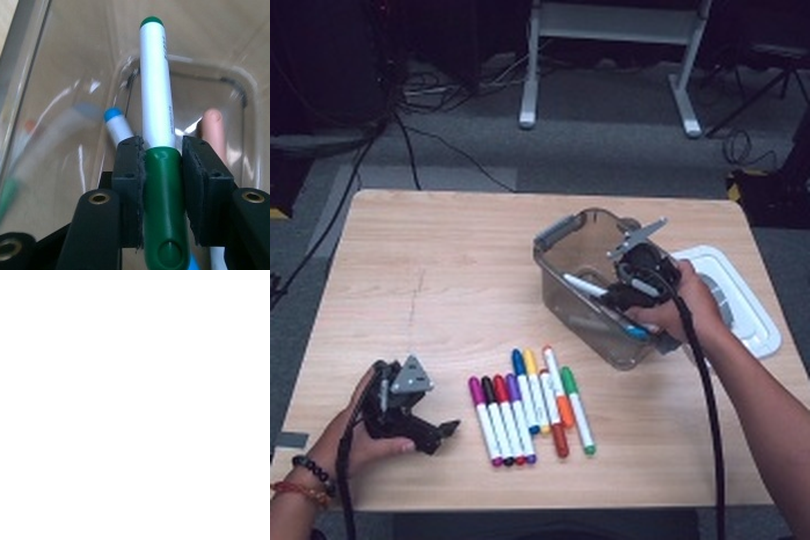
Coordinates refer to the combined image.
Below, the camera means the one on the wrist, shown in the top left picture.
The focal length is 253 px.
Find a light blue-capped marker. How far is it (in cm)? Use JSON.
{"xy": [119, 129], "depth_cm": 18.7}
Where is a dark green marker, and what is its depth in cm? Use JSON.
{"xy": [162, 191], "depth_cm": 8.7}
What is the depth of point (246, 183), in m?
0.202
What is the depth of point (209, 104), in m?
0.216
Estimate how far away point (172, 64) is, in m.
0.223
